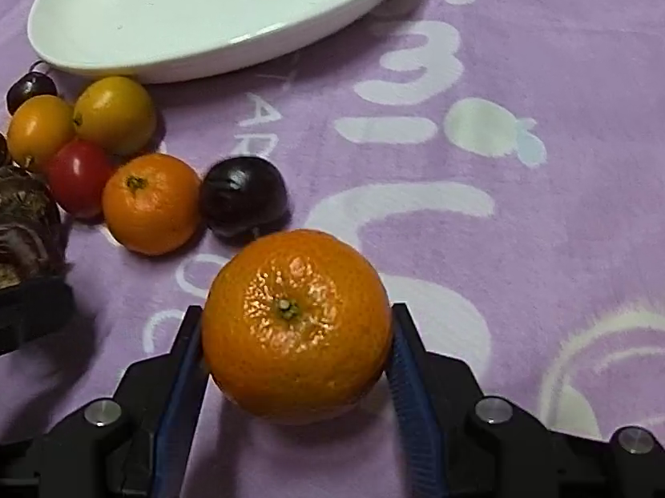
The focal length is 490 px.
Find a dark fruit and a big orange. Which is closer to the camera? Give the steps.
Dark fruit: pixel (243, 193), depth ≈ 16.5 cm
Big orange: pixel (296, 323), depth ≈ 10.0 cm
Compare the depths: 10.0 < 16.5
Answer: big orange
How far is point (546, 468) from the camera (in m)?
0.060
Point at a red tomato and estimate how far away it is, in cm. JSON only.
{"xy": [78, 171], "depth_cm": 18.8}
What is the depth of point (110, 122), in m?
0.199
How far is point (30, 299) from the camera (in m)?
0.130
